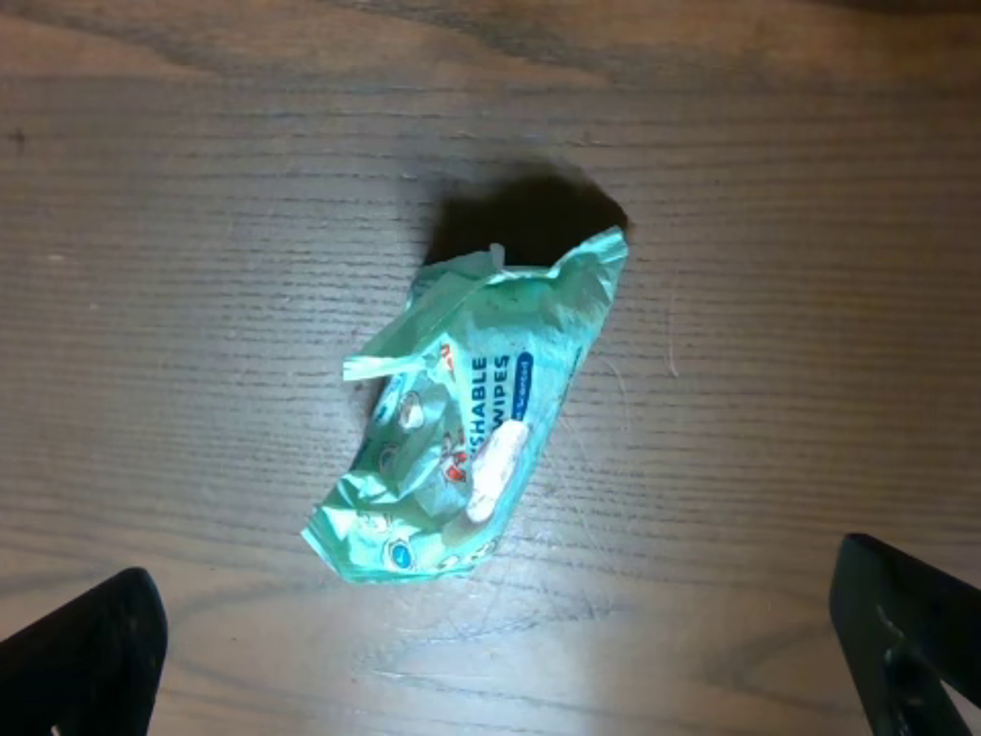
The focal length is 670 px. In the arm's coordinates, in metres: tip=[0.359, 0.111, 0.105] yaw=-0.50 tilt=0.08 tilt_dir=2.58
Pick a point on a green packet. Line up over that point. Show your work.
Green packet: at (479, 350)
Spot straight below the gripper: (501, 390)
Offset right in the picture ~ -0.005 m
Offset up in the picture ~ 0.010 m
Picture right, in the arm's axes = (cos(yaw), sin(yaw)) = (cos(-0.50), sin(-0.50)) = (0.878, -0.479)
Picture up, in the arm's axes = (-sin(yaw), cos(yaw)) = (0.479, 0.878)
Move = offset right * picture right + offset up * picture up = -0.005 * (0.878, -0.479) + 0.010 * (0.479, 0.878) = (0.000, 0.011) m
Target = tip + move = (0.359, 0.111) + (0.000, 0.011) = (0.359, 0.122) m
Distance to move = sqrt(0.000**2 + 0.011**2) = 0.011 m
Already lined up (within 0.02 m)? 0.011 < 0.02, so yes
